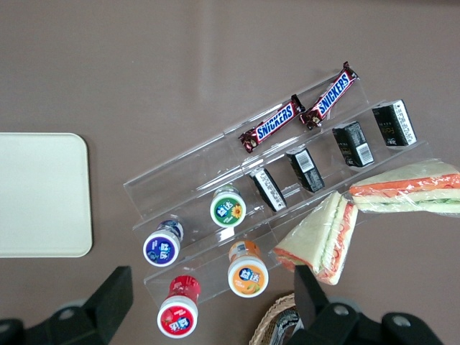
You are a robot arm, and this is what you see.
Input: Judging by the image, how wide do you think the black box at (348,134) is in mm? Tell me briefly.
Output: roughly 46 mm
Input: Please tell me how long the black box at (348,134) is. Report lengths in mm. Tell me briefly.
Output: Looks like 77 mm.
